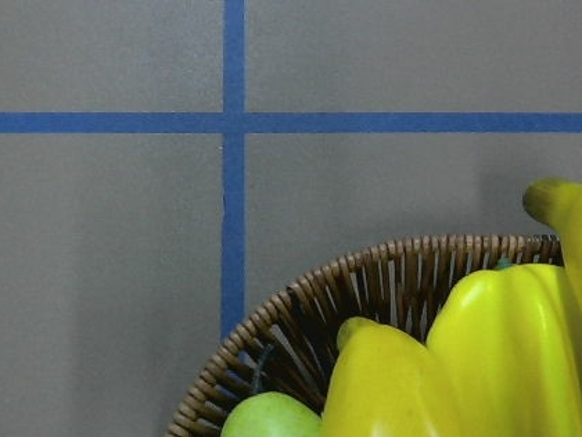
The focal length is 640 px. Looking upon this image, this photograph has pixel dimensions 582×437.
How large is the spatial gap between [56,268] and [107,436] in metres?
0.073

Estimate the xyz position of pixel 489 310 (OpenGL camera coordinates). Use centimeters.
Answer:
(6.4, -3.0, -21.0)

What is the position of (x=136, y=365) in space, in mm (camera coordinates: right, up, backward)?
(-63, -60, -259)

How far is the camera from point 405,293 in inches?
9.77

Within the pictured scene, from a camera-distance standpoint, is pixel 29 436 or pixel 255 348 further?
pixel 29 436

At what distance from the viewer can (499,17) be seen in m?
0.323

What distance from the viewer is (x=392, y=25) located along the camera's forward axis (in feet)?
1.039

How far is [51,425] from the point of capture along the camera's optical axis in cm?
24.9

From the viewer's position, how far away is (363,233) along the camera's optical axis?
0.931ft

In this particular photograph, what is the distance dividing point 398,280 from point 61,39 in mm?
193

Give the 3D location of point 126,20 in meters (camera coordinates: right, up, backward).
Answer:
(-0.079, 0.095, -0.306)

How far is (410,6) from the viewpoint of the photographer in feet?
1.052

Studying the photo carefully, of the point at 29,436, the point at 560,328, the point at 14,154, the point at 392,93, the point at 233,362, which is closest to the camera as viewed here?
the point at 560,328

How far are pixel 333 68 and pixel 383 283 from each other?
116mm

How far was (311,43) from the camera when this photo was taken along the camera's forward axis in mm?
310

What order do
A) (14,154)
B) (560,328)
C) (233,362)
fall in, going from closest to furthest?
1. (560,328)
2. (233,362)
3. (14,154)

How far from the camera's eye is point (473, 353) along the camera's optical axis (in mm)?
207

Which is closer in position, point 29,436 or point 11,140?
point 29,436

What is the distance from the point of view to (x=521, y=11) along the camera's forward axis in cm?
32.5

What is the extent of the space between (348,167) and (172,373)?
119 millimetres

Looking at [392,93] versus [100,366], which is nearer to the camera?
[100,366]

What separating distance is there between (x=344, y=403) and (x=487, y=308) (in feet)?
0.236

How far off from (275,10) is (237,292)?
14.0 centimetres
